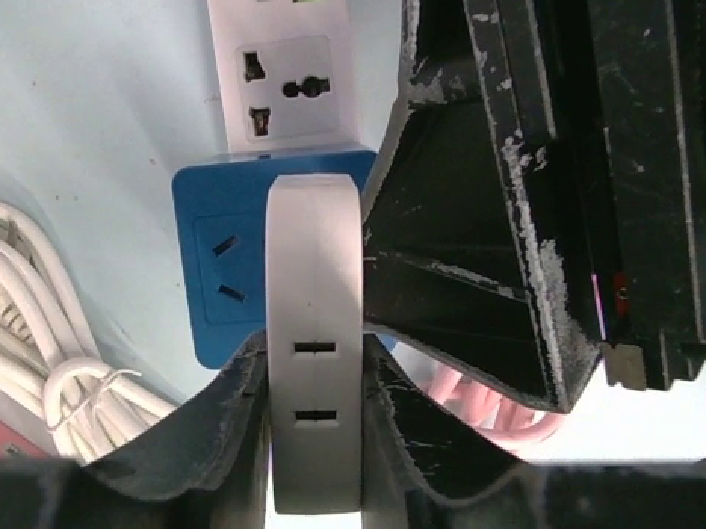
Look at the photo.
**How much further from the camera does the spot at (563,398) appear to be than the spot at (662,98)?
A: 27.8 centimeters B: 13.8 centimeters C: 3.4 centimeters D: 6.8 centimeters**
C

**Quick one: depth of the spot at (176,50)?
A: 50.1 centimeters B: 13.5 centimeters C: 26.0 centimeters D: 7.0 centimeters**
C

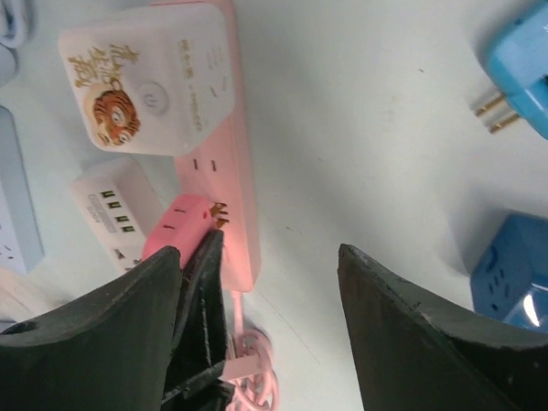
**How much further from the camera does the spot at (91,261) appear to be than the spot at (283,275)?
A: 3.6 centimeters B: 2.0 centimeters C: 6.5 centimeters**
C

**Quick one: depth of the spot at (267,14)?
A: 11.6 centimeters B: 21.3 centimeters**
B

